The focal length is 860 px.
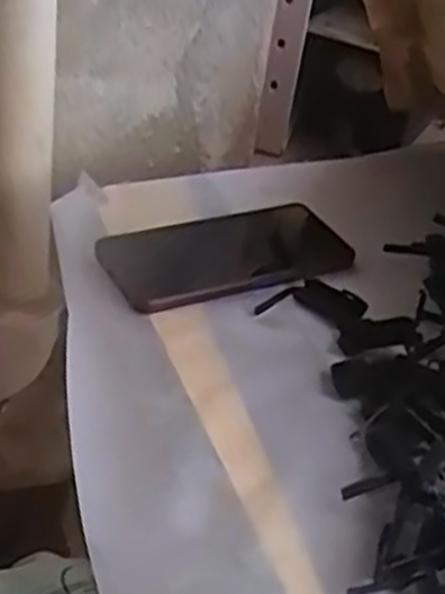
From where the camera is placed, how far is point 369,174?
0.705 m

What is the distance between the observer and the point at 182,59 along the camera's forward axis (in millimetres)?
700

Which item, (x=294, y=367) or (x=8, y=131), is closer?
(x=294, y=367)

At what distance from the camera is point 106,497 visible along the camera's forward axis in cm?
42.4

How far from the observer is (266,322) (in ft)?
1.722

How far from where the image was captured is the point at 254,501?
1.340ft

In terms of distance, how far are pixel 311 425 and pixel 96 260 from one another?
18.4 cm

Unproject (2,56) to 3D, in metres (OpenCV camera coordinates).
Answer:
(-0.160, -0.174, 0.629)

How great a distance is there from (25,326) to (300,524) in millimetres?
392

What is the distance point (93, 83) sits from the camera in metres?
0.691

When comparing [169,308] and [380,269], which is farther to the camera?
[380,269]

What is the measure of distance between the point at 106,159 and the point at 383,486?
1.410 ft

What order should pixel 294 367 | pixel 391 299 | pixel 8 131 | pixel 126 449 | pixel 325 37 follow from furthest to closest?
pixel 325 37, pixel 8 131, pixel 391 299, pixel 294 367, pixel 126 449

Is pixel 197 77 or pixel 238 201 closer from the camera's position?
pixel 238 201

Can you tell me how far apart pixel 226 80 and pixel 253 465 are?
389 millimetres

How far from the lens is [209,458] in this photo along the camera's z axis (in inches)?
17.08

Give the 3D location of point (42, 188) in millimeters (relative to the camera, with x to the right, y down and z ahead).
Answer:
(-145, -87, 694)

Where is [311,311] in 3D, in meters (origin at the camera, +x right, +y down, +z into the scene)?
(0.056, 0.009, 0.538)

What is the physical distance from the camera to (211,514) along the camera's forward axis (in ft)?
1.334

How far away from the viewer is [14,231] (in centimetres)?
71.7

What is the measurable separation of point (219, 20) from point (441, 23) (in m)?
0.201

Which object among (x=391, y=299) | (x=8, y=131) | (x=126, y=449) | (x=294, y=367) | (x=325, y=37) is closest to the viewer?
(x=126, y=449)

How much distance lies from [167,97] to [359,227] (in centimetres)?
20.8
